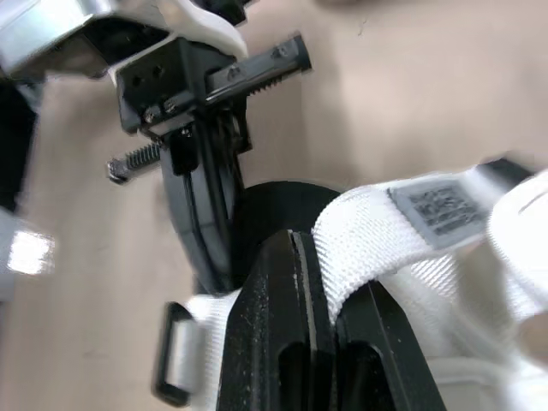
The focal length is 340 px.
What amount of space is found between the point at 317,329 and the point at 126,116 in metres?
0.12

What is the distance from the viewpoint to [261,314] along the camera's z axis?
61 millimetres

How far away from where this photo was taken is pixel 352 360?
60 mm

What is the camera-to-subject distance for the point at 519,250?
0.258 ft

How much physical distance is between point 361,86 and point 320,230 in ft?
0.50

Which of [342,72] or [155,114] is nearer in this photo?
[155,114]

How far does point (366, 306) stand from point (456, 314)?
0.170 ft

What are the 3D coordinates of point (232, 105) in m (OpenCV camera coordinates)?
(-0.020, -0.046, 0.154)

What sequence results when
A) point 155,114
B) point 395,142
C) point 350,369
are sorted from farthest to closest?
point 395,142, point 155,114, point 350,369

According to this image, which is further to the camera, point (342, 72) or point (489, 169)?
point (342, 72)

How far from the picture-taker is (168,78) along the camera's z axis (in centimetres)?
13.1

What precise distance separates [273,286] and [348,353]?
0.060 ft

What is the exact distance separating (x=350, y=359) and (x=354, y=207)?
3.6cm

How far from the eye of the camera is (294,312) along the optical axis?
0.06m

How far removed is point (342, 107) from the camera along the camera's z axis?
0.20 meters

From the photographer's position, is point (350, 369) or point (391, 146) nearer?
point (350, 369)

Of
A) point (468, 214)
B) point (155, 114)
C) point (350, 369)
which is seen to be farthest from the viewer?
point (155, 114)

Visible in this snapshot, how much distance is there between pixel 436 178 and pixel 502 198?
1.9cm

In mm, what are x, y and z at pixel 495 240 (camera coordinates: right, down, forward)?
(56, 9, 84)

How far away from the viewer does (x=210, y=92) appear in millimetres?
136

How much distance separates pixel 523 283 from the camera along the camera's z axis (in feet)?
0.26

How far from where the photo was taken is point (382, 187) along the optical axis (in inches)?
3.68

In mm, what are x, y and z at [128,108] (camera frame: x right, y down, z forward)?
(-62, -41, 139)
